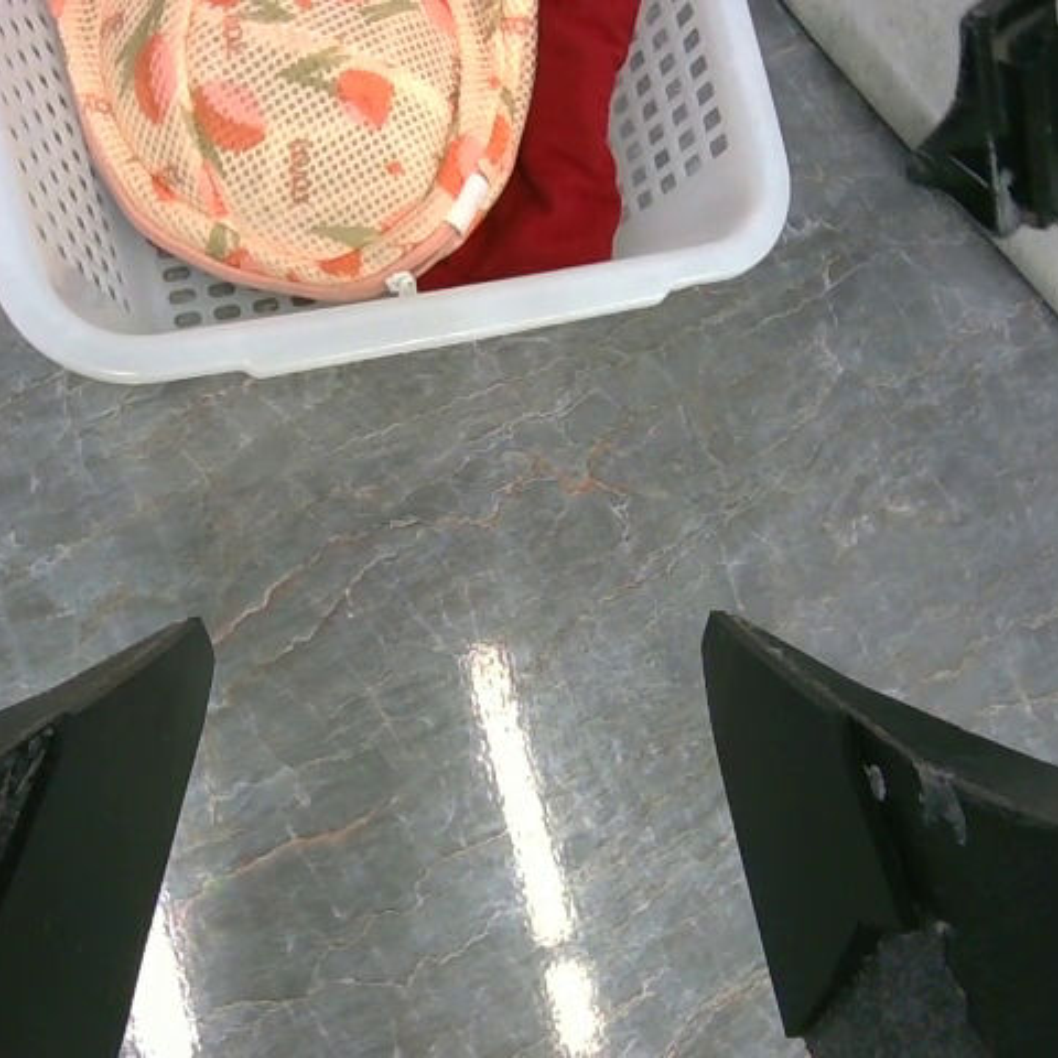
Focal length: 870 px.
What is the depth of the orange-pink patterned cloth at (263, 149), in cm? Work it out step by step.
Physical span ≈ 15.7 cm
Opposite edges: (93, 149), (514, 149)
Span in the image = 514 − 93 = 421 px
Depth = focal length × physical span ÷ span in the image = 870 × 15.7 ÷ 421 = 32.4 cm
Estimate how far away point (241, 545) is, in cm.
34.6
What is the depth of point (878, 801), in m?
0.087
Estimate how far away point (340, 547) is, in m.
0.357
